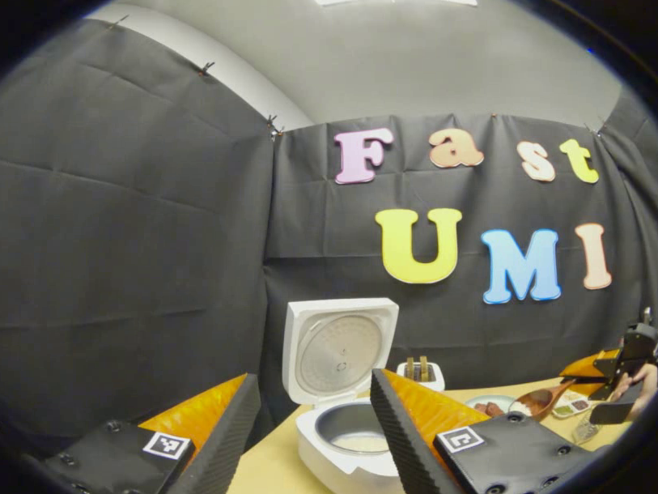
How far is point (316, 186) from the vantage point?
133.5cm

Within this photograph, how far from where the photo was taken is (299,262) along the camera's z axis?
1.23 meters

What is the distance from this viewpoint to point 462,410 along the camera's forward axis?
0.08m

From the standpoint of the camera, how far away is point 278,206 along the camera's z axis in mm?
1390

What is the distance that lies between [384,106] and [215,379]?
11.546 feet

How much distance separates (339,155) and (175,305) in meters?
1.16

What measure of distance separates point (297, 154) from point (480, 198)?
1.05 metres

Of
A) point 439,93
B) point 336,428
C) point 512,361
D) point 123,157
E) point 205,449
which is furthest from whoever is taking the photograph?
point 439,93

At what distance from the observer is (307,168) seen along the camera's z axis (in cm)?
140.3

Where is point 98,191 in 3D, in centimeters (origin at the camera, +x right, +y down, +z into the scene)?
(-65.8, -20.2, 50.9)

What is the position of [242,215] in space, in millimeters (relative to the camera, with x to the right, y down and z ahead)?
(-422, -183, 1210)

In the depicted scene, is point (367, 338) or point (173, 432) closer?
point (173, 432)

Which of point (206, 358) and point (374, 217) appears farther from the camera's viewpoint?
point (374, 217)

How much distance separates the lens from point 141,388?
0.56 meters

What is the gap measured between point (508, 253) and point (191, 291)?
4.190 feet

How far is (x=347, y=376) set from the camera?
551 mm

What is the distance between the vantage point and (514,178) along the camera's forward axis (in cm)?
93.7

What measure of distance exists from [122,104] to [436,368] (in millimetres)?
1449

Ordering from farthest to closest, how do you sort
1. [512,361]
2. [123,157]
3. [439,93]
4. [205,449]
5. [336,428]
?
[439,93] → [512,361] → [123,157] → [336,428] → [205,449]

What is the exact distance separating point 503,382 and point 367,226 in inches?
39.80

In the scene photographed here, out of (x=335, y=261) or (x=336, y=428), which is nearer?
(x=336, y=428)

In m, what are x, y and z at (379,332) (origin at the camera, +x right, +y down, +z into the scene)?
(0.123, 0.224, 0.565)

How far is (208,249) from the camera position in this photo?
3.204 feet
